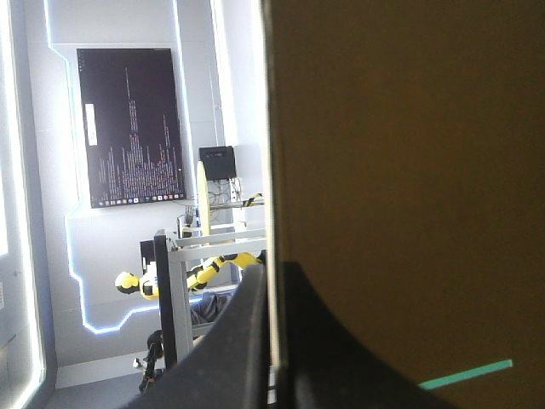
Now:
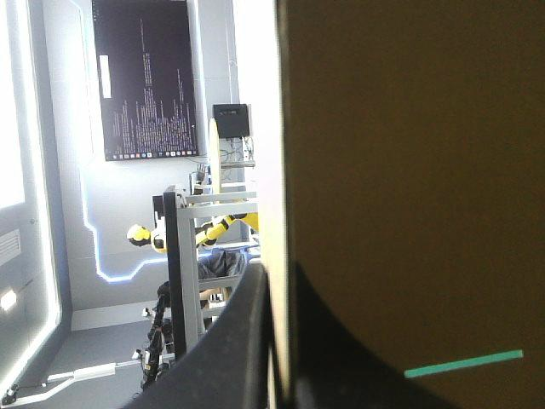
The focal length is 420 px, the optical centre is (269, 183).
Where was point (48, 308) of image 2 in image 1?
[32, 365]
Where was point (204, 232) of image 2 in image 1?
[194, 275]
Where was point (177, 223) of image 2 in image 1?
[168, 267]
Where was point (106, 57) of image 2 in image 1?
[91, 106]
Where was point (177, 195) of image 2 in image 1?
[167, 238]
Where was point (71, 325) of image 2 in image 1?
[57, 383]
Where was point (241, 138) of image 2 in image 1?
[228, 179]
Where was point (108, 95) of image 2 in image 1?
[94, 143]
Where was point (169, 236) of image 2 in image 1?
[161, 280]
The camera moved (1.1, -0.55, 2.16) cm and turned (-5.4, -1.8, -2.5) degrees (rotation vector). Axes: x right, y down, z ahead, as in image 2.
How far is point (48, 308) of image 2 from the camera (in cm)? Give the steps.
Same point in image 1: (32, 365)
Lens distortion: small
With the camera's turn undone = (32, 365) rotated by (5.4, 1.8, 2.5) degrees = (50, 308)
Disparity in x = 50 - 48 = 2 px, too small to triangulate
Depth ≈ 497.4 cm
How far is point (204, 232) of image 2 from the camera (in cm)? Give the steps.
Same point in image 1: (194, 275)
Lens distortion: small
With the camera's turn undone = (194, 275) rotated by (5.4, 1.8, 2.5) degrees = (206, 231)
Disparity in x = 206 - 204 = 2 px, too small to triangulate
Depth ≈ 354.8 cm
